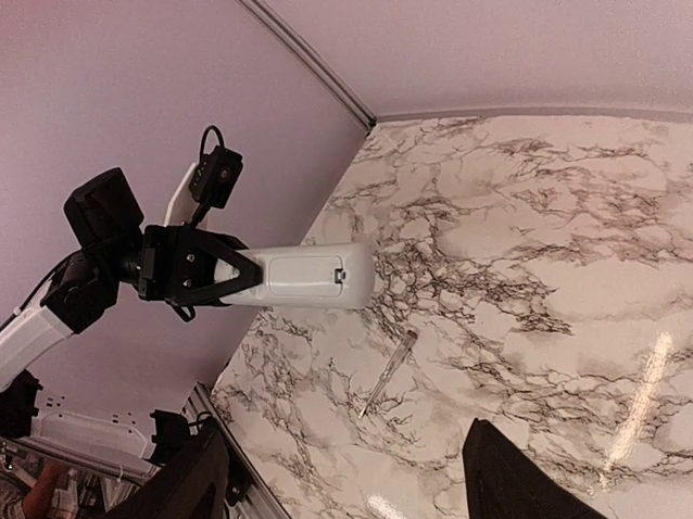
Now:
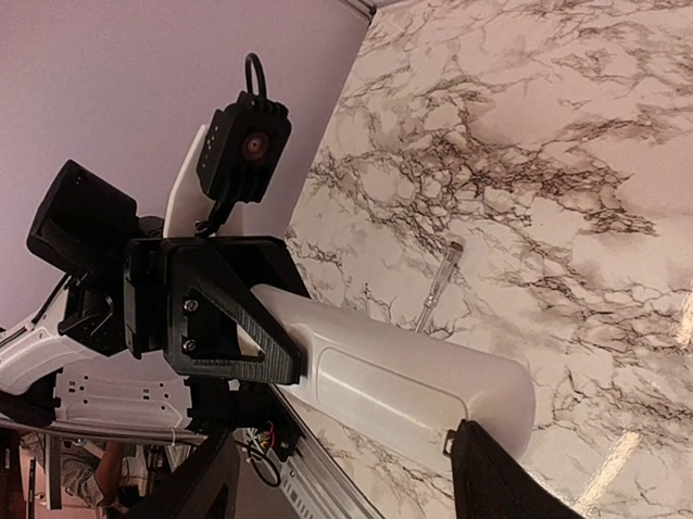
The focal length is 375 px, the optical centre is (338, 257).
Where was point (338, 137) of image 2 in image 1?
[324, 230]
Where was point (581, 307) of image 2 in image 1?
[507, 387]
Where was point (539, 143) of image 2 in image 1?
[489, 259]
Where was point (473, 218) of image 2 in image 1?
[428, 314]
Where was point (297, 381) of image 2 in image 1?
moved
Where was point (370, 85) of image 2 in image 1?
[360, 190]
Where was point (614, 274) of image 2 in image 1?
[535, 362]
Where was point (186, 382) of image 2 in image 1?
[152, 415]
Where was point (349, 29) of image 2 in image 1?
[349, 135]
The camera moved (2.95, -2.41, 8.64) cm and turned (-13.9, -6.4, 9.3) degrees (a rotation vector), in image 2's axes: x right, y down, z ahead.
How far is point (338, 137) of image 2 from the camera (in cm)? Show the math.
Same point in image 1: (324, 230)
Lens distortion: small
With the camera's turn undone = (324, 230) rotated by (13.9, 6.4, -9.3) degrees = (354, 135)
Parallax in x = 354 − 338 = 16 px
Pixels from centre = 354 − 338 = 16 px
Depth = (focal length × move right − pixels from centre × move ahead) / parallax = (375 × 2.95 − 16 × 8.64) / 16 = (1106.25 − 138.24) / 16 = 968.01 / 16 = 60.5 cm
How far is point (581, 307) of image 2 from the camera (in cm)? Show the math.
Same point in image 1: (507, 387)
Lens distortion: too large to triangulate
Depth ≈ 26.6 cm
